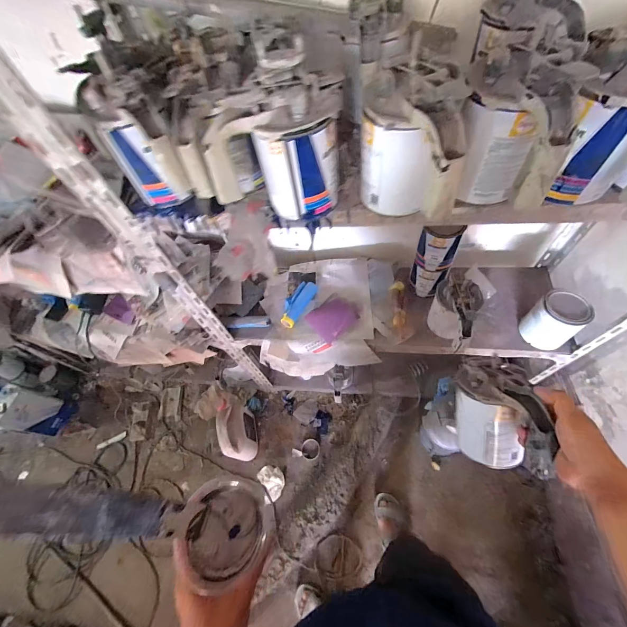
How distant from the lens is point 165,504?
28.1 centimetres

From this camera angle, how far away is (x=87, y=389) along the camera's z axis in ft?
4.980

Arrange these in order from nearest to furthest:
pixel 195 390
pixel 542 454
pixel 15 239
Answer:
pixel 542 454 < pixel 15 239 < pixel 195 390

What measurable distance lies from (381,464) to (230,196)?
1.209m

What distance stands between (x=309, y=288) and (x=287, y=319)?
129 millimetres

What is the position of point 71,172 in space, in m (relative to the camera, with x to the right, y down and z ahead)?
(-0.365, -0.213, 0.445)

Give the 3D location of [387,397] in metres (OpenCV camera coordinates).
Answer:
(0.327, 0.371, 1.298)

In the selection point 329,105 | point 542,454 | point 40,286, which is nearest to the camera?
point 329,105

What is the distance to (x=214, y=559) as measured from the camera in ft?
0.956

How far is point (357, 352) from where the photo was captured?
0.893 metres

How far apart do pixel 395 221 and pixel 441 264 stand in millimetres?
411

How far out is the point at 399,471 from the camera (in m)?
1.250

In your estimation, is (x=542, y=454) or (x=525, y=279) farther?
(x=525, y=279)

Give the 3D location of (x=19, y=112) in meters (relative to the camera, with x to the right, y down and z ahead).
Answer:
(-0.366, -0.250, 0.367)

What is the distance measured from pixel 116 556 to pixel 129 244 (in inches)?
50.82

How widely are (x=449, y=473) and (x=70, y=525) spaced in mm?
1356

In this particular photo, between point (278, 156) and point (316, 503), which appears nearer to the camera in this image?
point (278, 156)

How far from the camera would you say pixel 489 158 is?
1.185ft

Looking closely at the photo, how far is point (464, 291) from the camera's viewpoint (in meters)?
0.722

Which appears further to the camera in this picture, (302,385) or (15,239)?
(302,385)

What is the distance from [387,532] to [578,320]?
95.7 centimetres

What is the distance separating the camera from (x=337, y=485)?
45.56 inches

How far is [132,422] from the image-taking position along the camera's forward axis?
138.7 cm
